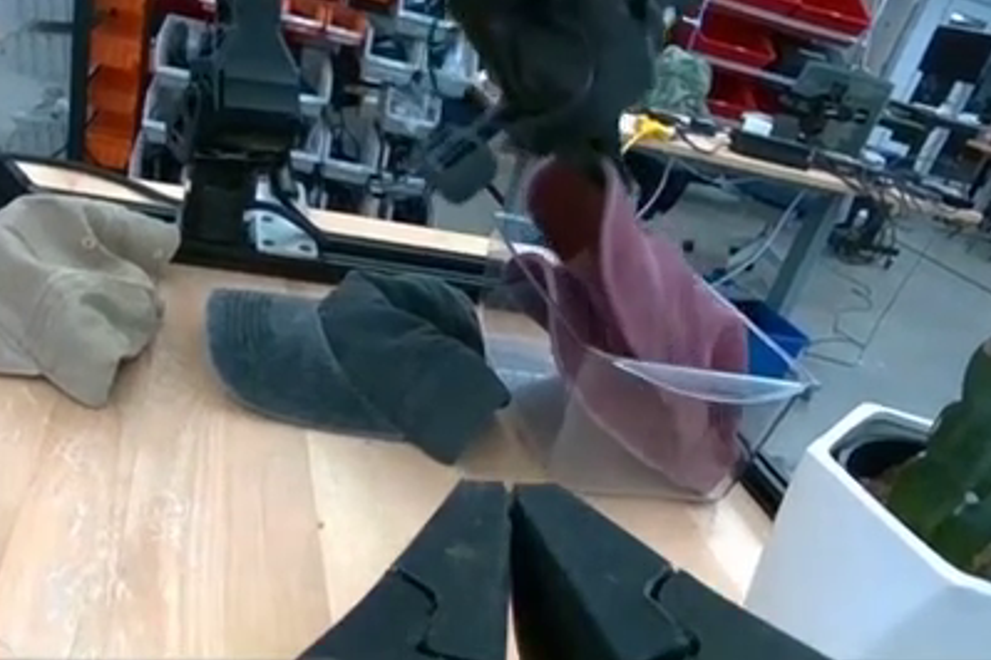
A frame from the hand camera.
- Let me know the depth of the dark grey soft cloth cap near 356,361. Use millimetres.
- About 492 mm
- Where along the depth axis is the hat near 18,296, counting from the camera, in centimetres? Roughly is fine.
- About 45 cm
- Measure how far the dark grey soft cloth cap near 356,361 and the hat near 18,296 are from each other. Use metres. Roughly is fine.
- About 0.19 m
